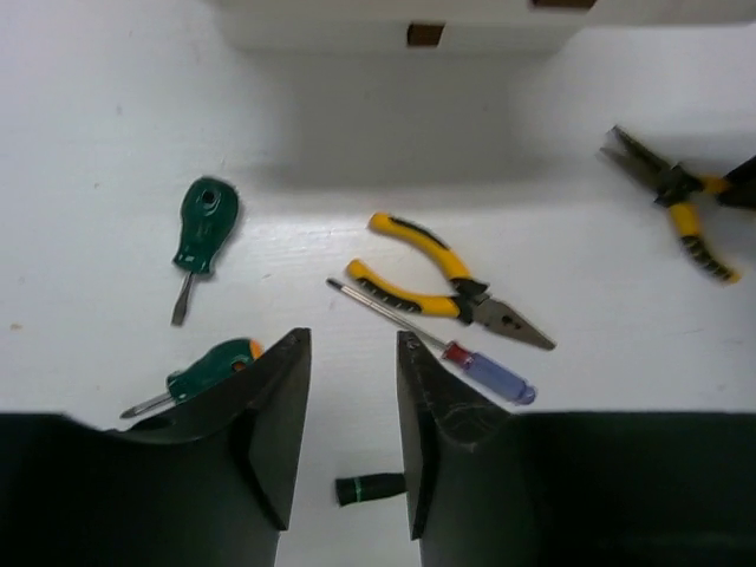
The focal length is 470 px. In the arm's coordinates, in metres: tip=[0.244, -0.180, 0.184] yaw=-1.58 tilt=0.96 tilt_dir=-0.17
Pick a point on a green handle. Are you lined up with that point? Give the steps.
Green handle: at (210, 201)
Where the gripper would land if it went straight down: (306, 325)
Error right in the picture ≈ -0.062 m
Error up in the picture ≈ 0.077 m
Picture right, in the arm's axes = (cos(yaw), sin(yaw)) = (cos(-1.58), sin(-1.58)) = (-0.009, -1.000)
Picture up, in the arm's axes = (-sin(yaw), cos(yaw)) = (1.000, -0.009)
Move = error right × picture right + error up × picture up = -0.062 × (-0.009, -1.000) + 0.077 × (1.000, -0.009) = (0.078, 0.061) m
Target = tip + move = (0.244, -0.180) + (0.078, 0.061) = (0.322, -0.119) m
Distance to move = √(0.078² + 0.061²) = 0.099 m
Lined up (within 0.02 m)? 0.099 ≥ 0.02, so no
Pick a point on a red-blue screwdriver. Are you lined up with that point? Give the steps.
Red-blue screwdriver: at (478, 366)
Where the gripper would land if it went straight down: (306, 325)
Error right in the picture ≈ 0.121 m
Error up in the picture ≈ -0.029 m
Picture right, in the arm's axes = (cos(yaw), sin(yaw)) = (cos(-1.58), sin(-1.58)) = (-0.009, -1.000)
Picture up, in the arm's axes = (-sin(yaw), cos(yaw)) = (1.000, -0.009)
Move = error right × picture right + error up × picture up = 0.121 × (-0.009, -1.000) + (-0.029) × (1.000, -0.009) = (-0.030, -0.121) m
Target = tip + move = (0.244, -0.180) + (-0.030, -0.121) = (0.214, -0.301) m
Distance to move = √((-0.030)² + (-0.121)²) = 0.125 m
Lined up (within 0.02 m)? 0.125 ≥ 0.02, so no
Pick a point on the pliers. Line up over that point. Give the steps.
Pliers: at (470, 306)
Where the gripper would land if it went straight down: (306, 325)
Error right in the picture ≈ 0.115 m
Error up in the picture ≈ 0.014 m
Picture right, in the arm's axes = (cos(yaw), sin(yaw)) = (cos(-1.58), sin(-1.58)) = (-0.009, -1.000)
Picture up, in the arm's axes = (-sin(yaw), cos(yaw)) = (1.000, -0.009)
Move = error right × picture right + error up × picture up = 0.115 × (-0.009, -1.000) + 0.014 × (1.000, -0.009) = (0.013, -0.115) m
Target = tip + move = (0.244, -0.180) + (0.013, -0.115) = (0.257, -0.295) m
Distance to move = √(0.013² + (-0.115)²) = 0.116 m
Already lined up (within 0.02 m)? 0.116 ≥ 0.02, so no
